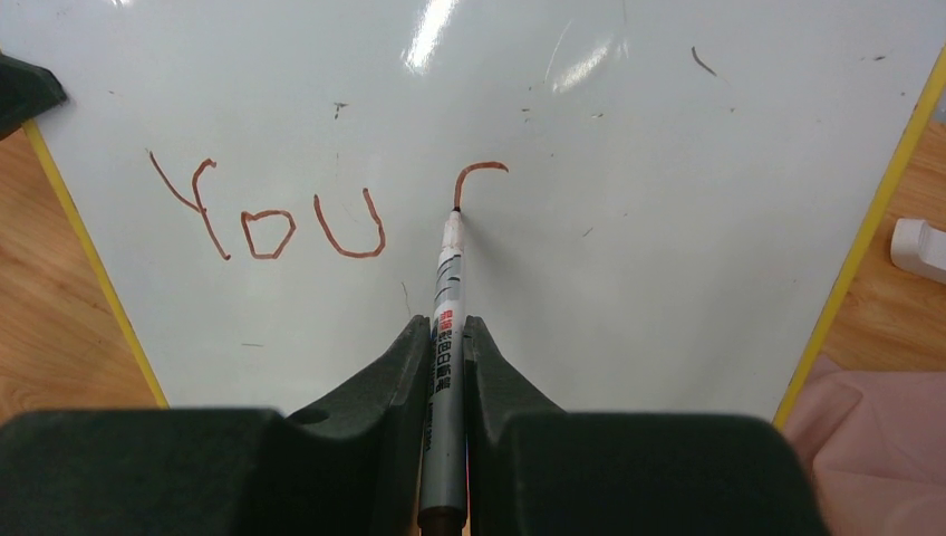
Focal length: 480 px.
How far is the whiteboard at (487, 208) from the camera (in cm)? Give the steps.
Real span: about 33.3 cm
Edges: (77, 208), (866, 208)
Span in pixels = 866 - 77 = 789 px
Distance = focal length * real span / span in pixels = 480 * 33.3 / 789 = 20.3 cm
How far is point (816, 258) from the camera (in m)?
0.199
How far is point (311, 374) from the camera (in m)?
0.256
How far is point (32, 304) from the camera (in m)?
0.391
